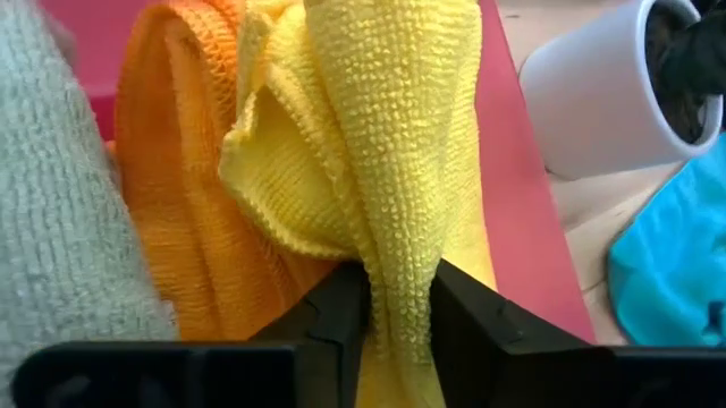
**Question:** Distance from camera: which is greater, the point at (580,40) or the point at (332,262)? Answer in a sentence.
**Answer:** Comparing the point at (580,40) with the point at (332,262), the object at greater depth is the point at (580,40).

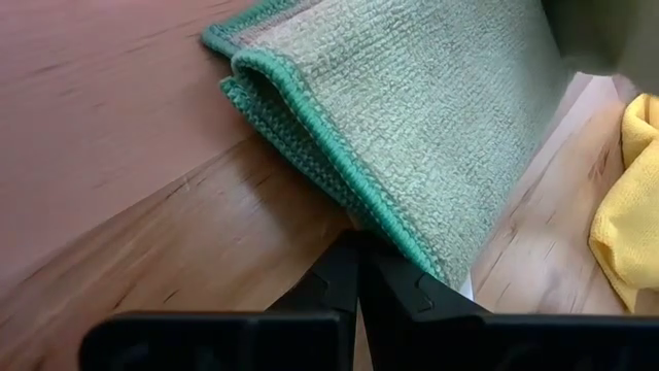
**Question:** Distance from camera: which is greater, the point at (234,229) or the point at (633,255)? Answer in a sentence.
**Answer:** Comparing the point at (234,229) with the point at (633,255), the object at greater depth is the point at (633,255).

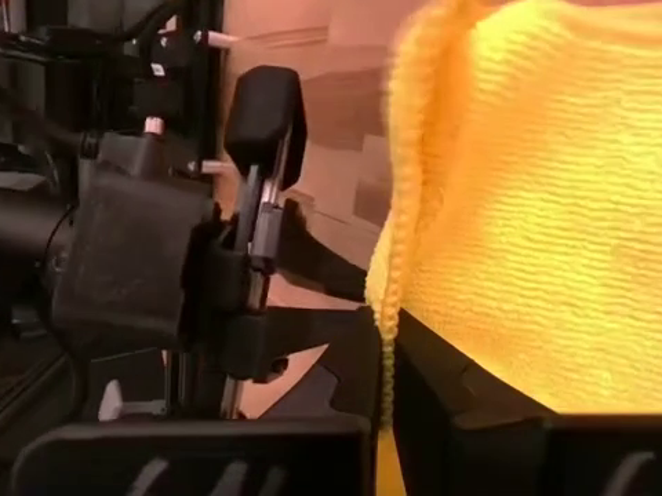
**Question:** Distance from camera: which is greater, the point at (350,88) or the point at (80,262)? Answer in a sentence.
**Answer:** Comparing the point at (350,88) with the point at (80,262), the object at greater depth is the point at (350,88).

